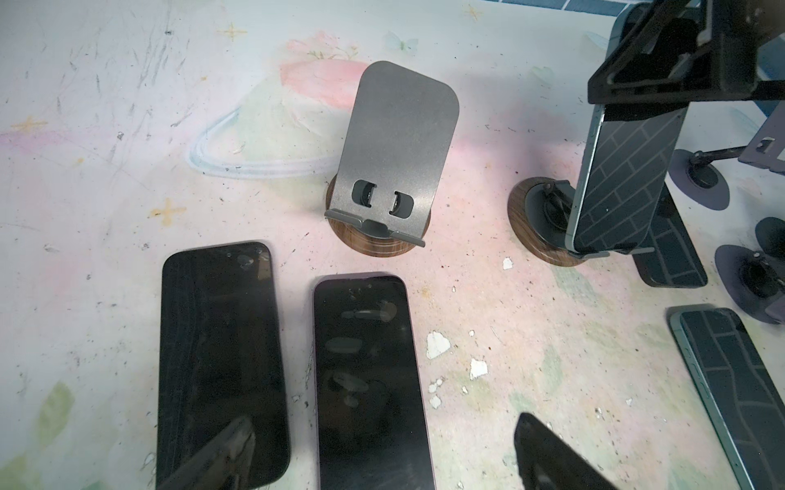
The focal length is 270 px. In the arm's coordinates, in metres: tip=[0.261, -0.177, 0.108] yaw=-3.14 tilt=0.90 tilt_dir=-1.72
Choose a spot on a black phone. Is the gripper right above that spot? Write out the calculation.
Black phone: at (374, 453)
Where the gripper would land: (351, 413)
Offset right in the picture ~ 0.016 m
Offset up in the picture ~ -0.022 m
Picture right, in the arm's axes = (cos(yaw), sin(yaw)) = (cos(-3.14), sin(-3.14)) = (-1.000, -0.002)
Picture up, in the arm's axes = (-sin(yaw), cos(yaw)) = (0.002, -1.000)
Move = offset right * picture right + offset up * picture up = 0.016 * (-1.000, -0.002) + (-0.022) * (0.002, -1.000) = (-0.016, 0.022) m
Target = tip + move = (0.261, -0.177) + (-0.016, 0.022) = (0.245, -0.155) m
Distance to move = sqrt((-0.016)**2 + 0.022**2) = 0.027 m
Lined up (within 0.02 m)? 0.027 >= 0.02, so no
